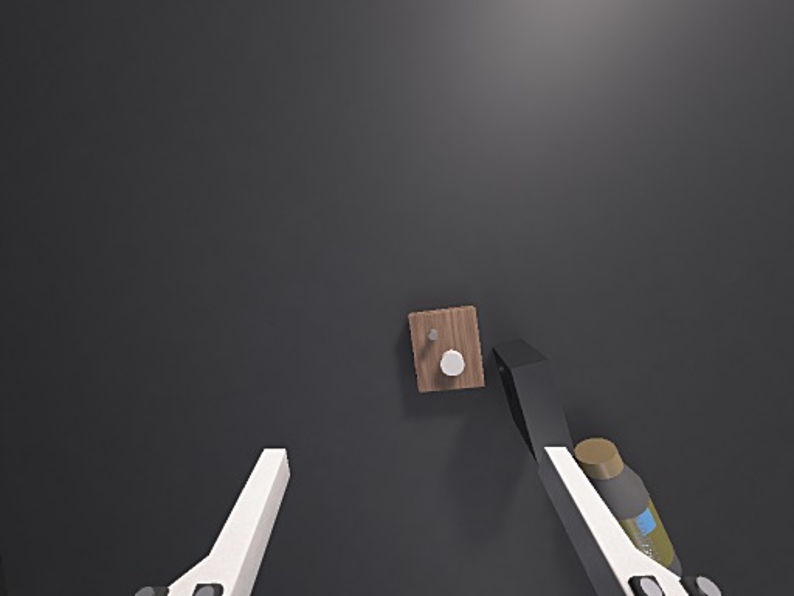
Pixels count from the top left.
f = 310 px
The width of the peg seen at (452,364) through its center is 19 mm.
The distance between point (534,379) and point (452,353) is 63 mm.
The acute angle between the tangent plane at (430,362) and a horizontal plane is 0 deg.
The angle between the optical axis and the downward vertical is 8 deg.
